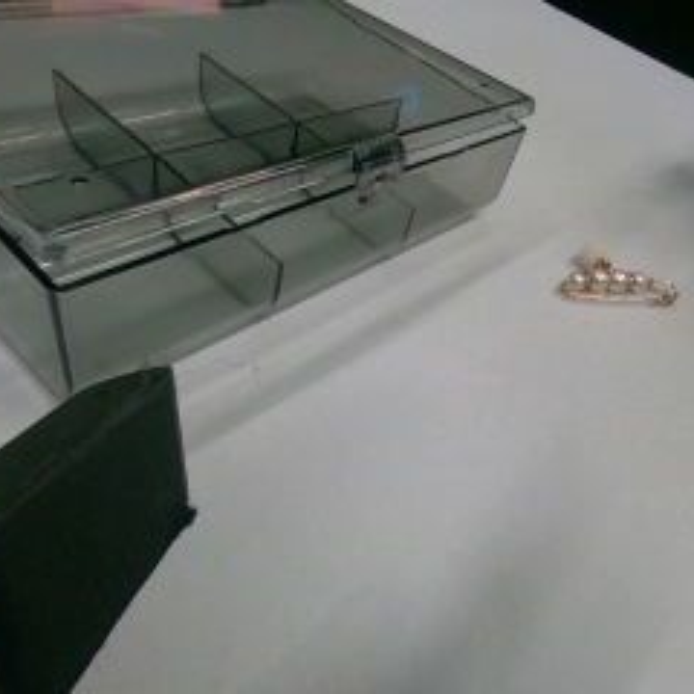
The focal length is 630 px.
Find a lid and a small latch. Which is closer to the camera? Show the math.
Lid: pixel (200, 93), depth: about 26.3 cm
Small latch: pixel (380, 151), depth: about 18.1 cm
Comparison: 18.1 < 26.3
Closer: small latch
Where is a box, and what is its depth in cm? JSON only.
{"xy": [154, 166], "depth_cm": 19.5}
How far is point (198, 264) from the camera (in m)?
0.151
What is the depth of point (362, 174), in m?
0.177
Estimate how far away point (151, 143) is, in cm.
24.5
